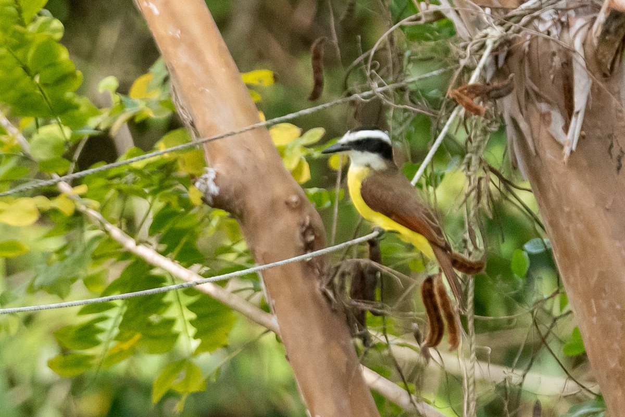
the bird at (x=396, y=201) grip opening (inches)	2.4
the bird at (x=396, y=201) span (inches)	9.0
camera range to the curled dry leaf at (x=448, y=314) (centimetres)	100.7
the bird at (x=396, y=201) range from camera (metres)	1.147
